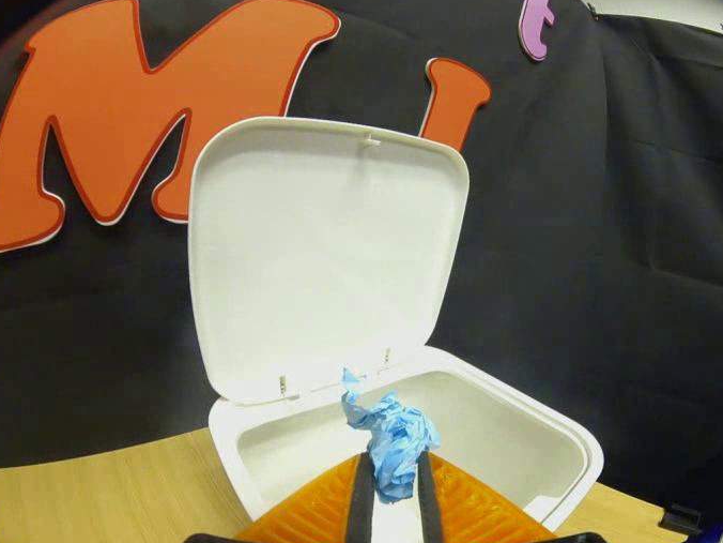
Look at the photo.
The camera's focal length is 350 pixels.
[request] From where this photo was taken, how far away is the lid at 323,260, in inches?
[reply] 8.1
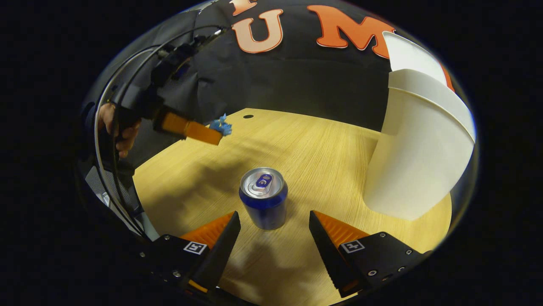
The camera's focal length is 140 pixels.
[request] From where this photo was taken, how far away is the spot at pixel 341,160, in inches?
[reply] 12.6
